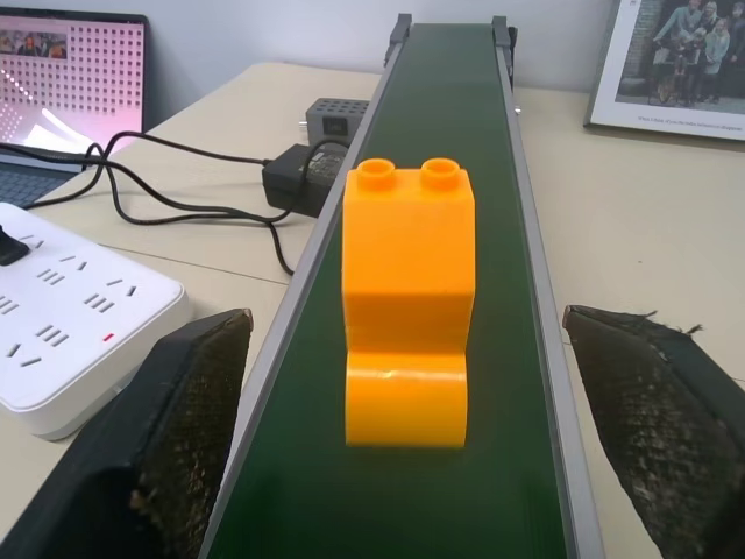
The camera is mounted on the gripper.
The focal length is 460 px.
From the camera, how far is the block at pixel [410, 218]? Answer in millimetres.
102 mm

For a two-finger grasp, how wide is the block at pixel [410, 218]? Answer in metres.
0.029 m

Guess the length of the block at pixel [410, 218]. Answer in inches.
2.8 in

